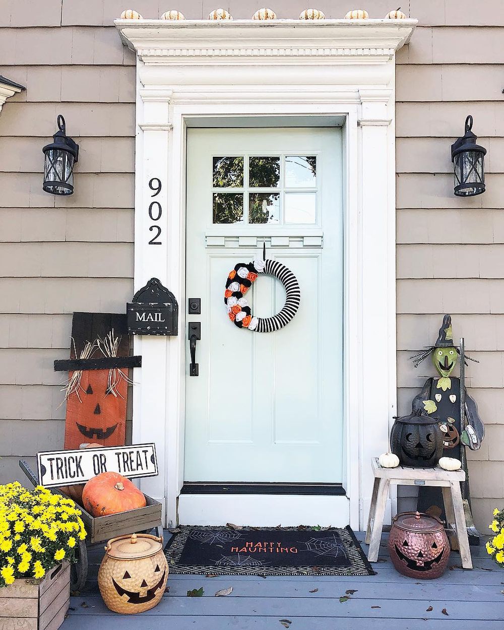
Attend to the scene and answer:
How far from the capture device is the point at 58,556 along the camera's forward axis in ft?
5.49

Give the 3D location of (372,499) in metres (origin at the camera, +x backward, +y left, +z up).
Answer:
(-2.39, -0.57, -0.88)

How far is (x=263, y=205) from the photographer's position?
2867 mm

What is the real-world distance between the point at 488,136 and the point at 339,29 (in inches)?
37.9

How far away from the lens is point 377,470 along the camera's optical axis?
224cm

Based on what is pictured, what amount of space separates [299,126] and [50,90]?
138 cm

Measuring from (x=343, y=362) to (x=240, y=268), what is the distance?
772mm

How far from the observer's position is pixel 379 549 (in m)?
2.38

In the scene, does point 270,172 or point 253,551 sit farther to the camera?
point 270,172

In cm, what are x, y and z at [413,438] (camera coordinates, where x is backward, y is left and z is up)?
(-224, -72, -55)

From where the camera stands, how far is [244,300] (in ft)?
9.11

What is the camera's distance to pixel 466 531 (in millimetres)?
2262

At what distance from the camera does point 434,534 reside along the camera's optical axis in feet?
6.83

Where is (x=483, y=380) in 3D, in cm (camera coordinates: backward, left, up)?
(-262, -121, -34)

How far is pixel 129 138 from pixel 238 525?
2144 mm

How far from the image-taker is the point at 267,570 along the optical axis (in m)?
2.16

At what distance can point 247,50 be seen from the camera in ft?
8.64

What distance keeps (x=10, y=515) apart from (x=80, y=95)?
214 centimetres

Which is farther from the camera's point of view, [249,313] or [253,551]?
[249,313]

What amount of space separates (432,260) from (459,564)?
1.46 meters
